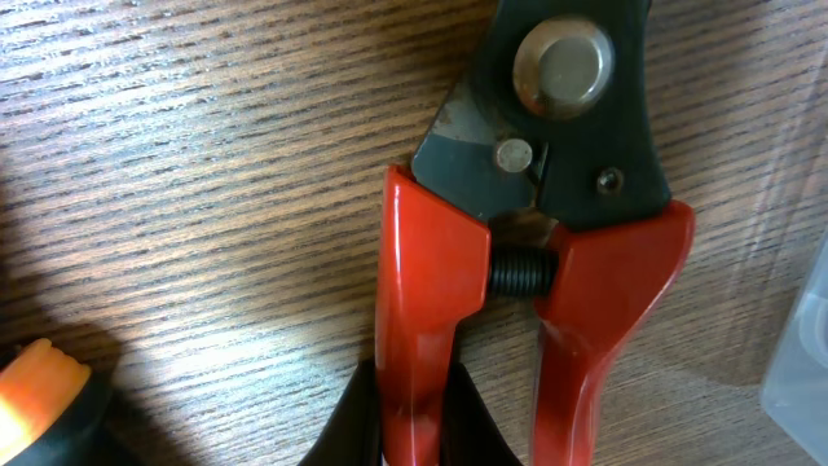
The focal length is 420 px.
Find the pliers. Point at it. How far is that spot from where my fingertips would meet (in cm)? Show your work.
Where the fingertips would meet: at (410, 382), depth: about 9.5 cm
Pliers: at (536, 144), depth: about 6.4 cm
Ahead = object depth - fingertip depth = 6.4 - 9.5 = -3.1 cm
Right of the fingertips: about 1.9 cm
Down from the fingertips: about -4.7 cm
Total distance = sqrt(ahead^2 + right^2 + down^2) = sqrt((-3.1)^2 + 1.9^2 + (-4.7)^2) = 5.9 cm
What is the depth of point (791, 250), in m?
0.10
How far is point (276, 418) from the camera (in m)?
0.10
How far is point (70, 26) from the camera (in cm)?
6.2
